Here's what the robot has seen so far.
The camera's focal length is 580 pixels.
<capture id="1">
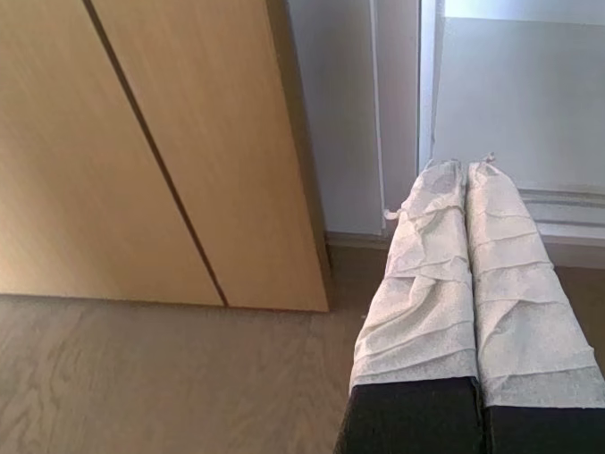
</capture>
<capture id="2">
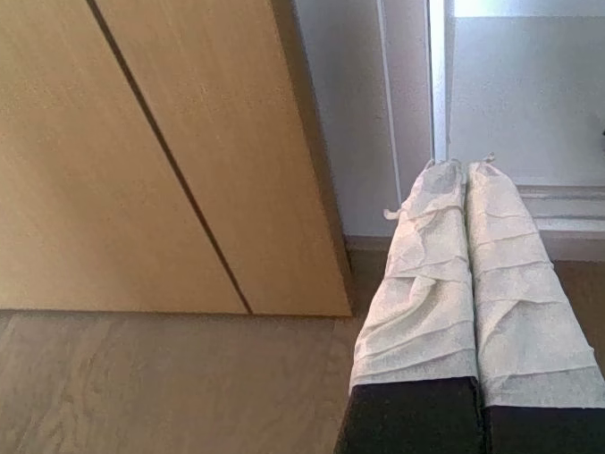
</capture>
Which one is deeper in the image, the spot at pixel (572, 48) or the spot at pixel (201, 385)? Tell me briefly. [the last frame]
The farther one is the spot at pixel (572, 48).
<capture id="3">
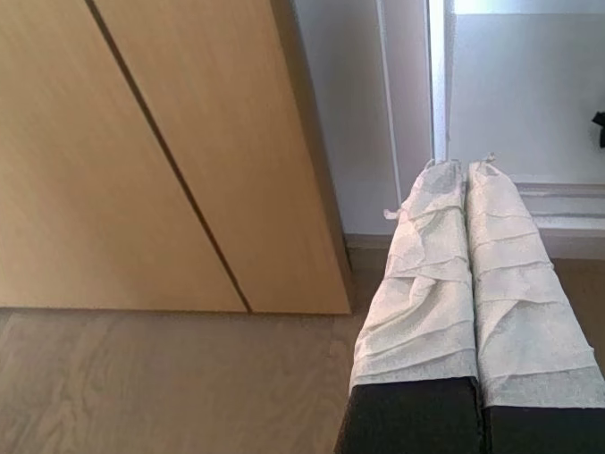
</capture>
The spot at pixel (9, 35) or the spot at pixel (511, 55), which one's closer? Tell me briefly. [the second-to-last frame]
Pretty sure it's the spot at pixel (9, 35).
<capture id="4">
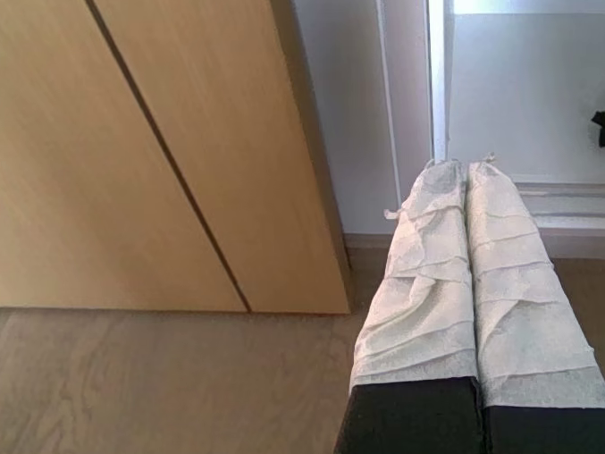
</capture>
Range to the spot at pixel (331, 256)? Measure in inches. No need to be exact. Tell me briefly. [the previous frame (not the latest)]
Roughly 30 inches from the viewpoint.
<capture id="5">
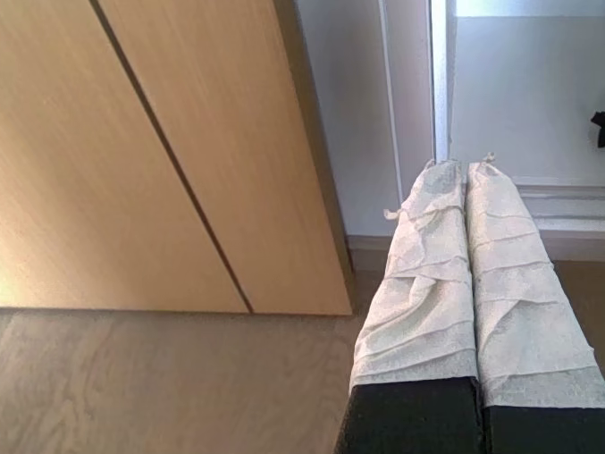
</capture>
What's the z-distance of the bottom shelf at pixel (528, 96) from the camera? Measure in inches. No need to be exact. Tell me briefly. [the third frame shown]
Estimated at 40 inches.
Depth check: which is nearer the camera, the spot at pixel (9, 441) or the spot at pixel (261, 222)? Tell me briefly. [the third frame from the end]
The spot at pixel (261, 222).
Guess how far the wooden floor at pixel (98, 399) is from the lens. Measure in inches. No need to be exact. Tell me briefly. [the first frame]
Maybe 34 inches.
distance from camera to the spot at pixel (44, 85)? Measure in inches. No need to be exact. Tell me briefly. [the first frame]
About 24 inches from the camera.
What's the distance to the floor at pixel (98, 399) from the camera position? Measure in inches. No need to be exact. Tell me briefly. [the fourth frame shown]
Roughly 36 inches from the viewpoint.
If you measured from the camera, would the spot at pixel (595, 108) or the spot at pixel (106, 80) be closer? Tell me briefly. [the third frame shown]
Looks like the spot at pixel (106, 80).
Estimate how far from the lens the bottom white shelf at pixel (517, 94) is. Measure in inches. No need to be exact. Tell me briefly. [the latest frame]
About 40 inches from the camera.
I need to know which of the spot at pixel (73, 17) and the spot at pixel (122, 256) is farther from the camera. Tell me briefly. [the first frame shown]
The spot at pixel (122, 256) is the more distant one.
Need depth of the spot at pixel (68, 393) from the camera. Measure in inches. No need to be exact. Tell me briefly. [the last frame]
I'd say 36 inches.
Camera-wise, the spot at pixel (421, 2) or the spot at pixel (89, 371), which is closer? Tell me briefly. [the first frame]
Looks like the spot at pixel (421, 2).
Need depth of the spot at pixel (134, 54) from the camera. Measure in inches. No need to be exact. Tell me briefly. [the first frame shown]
The depth is 22 inches.
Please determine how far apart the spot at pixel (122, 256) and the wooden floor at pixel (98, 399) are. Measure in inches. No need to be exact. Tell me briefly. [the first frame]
Around 8 inches, point to point.
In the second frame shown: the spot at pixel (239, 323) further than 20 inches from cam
Yes
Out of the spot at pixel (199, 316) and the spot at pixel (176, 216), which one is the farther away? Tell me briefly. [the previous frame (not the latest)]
The spot at pixel (199, 316), it's more distant.
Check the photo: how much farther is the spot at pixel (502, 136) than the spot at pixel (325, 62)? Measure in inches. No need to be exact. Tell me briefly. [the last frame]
12 inches, approximately.
